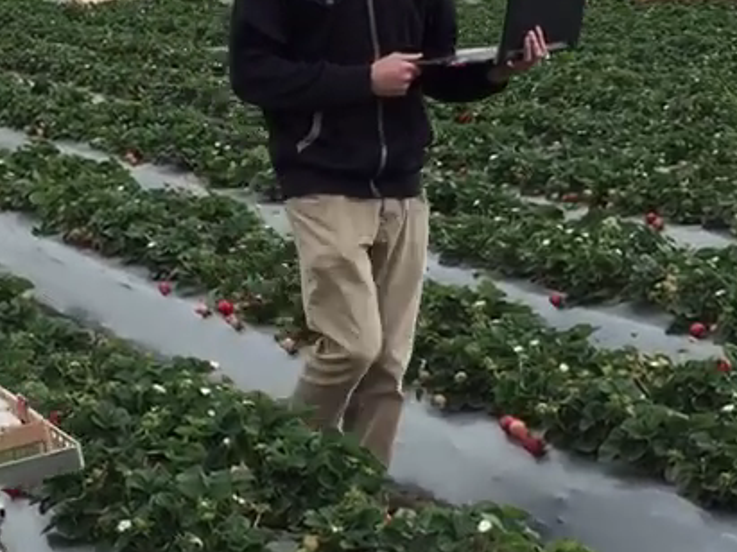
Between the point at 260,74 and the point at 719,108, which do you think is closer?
the point at 260,74

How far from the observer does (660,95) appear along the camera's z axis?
43.0 feet

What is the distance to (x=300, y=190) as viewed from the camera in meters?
4.93

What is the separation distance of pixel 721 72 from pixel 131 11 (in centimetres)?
923

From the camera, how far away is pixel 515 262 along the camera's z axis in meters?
8.02

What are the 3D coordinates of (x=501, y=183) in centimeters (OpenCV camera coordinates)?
(76, -53, 1031)

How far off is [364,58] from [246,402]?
1.29m

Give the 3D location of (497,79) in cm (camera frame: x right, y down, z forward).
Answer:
(34, -53, 479)

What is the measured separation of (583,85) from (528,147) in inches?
113

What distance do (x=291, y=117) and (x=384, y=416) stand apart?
1.01 metres

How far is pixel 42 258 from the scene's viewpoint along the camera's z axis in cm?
851

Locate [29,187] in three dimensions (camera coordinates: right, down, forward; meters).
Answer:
(-1.83, -0.48, 9.44)

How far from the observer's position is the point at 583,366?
6.15 metres

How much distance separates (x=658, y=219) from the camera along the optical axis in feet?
29.8

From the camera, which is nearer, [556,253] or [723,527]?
[723,527]

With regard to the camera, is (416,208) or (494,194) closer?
(416,208)

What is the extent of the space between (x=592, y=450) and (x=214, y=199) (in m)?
3.69

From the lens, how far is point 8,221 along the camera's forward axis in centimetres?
915

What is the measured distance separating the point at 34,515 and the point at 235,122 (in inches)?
283

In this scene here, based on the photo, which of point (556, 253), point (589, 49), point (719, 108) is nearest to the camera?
point (556, 253)

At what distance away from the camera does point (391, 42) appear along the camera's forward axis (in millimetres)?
4909

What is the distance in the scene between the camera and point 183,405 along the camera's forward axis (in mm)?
5588

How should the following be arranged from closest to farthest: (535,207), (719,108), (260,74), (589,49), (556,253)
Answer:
(260,74), (556,253), (535,207), (719,108), (589,49)
